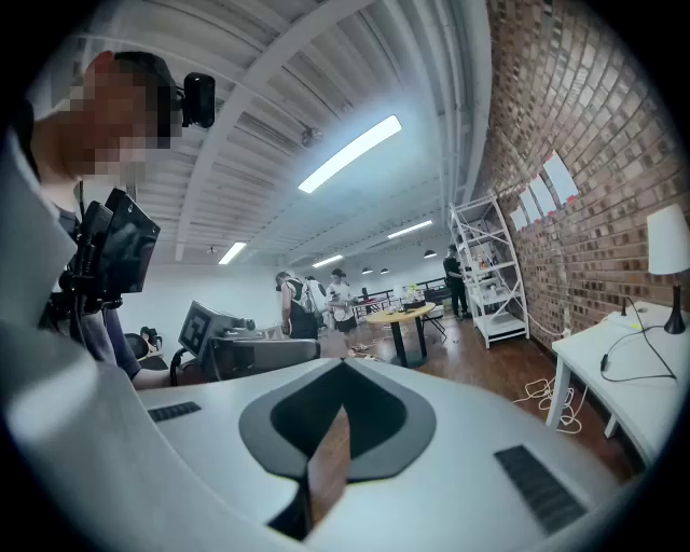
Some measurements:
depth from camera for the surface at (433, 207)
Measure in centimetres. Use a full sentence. Seen from the camera, the surface at (433, 207) lies at a depth of 390.7 cm.
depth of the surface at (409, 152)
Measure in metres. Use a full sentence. The surface at (409, 152) has a depth from the camera of 2.003 m.
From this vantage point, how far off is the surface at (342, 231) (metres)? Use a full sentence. From the lens, the surface at (342, 231) is about 4.057 m away.
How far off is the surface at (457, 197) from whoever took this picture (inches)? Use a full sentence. Seen from the camera, the surface at (457, 197) lies at a depth of 117.4 in.
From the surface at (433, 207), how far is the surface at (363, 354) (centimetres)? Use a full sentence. Taking depth into account, the surface at (433, 207) and the surface at (363, 354) are 403.6 cm apart.
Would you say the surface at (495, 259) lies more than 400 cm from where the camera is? no
